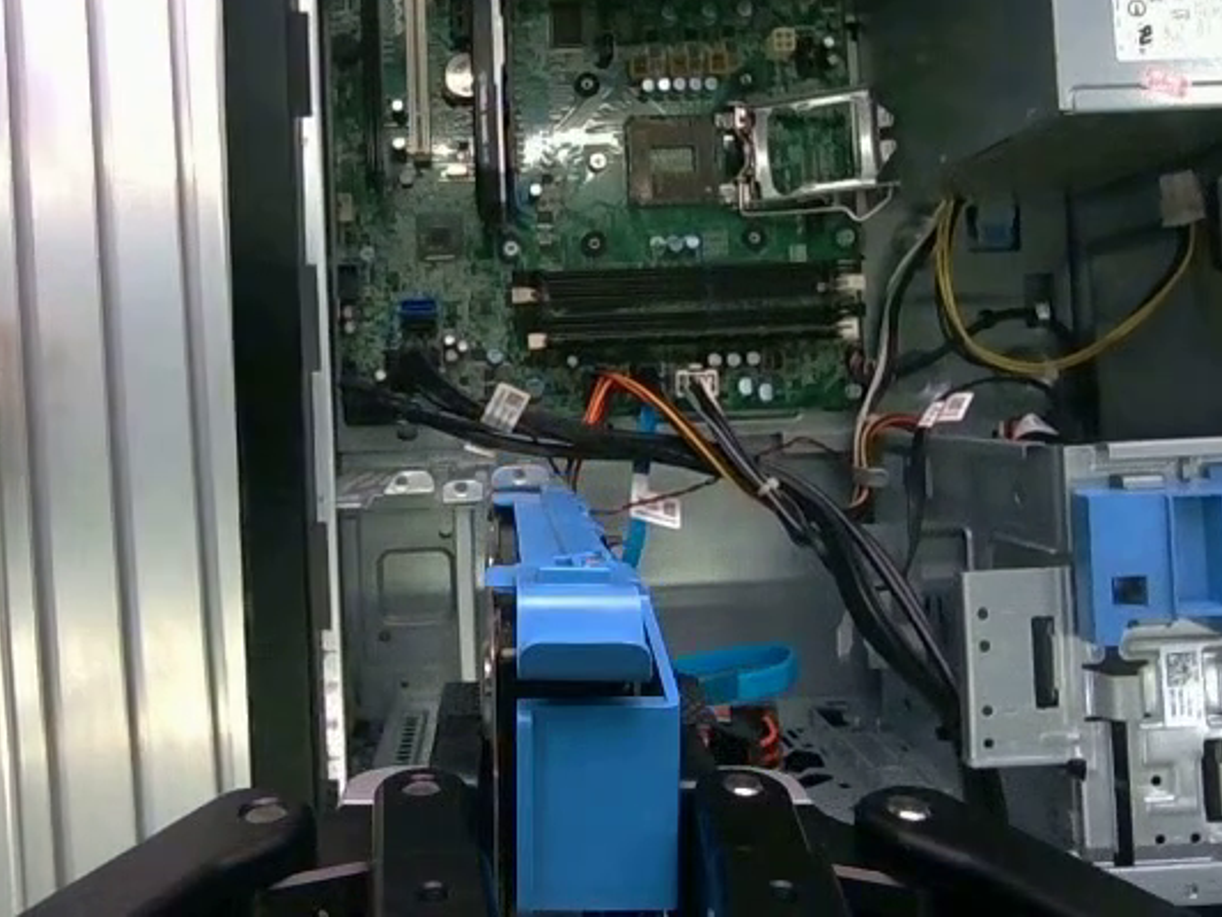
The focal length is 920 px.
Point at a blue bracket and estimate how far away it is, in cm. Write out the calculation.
Position in the image: (600, 750)
Edge pixels: (515, 706), (675, 691)
Span in pixels = sqrt((675 - 515)**2 + (706 - 691)**2) = 161 px
Real span ~ 2.2 cm
Depth = focal length * real span / span in pixels = 920 * 2.2 / 161 = 12.6 cm
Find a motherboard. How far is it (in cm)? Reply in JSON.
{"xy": [550, 221], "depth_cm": 42.1}
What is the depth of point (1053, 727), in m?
0.277
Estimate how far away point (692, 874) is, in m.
0.116
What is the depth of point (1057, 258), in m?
0.436
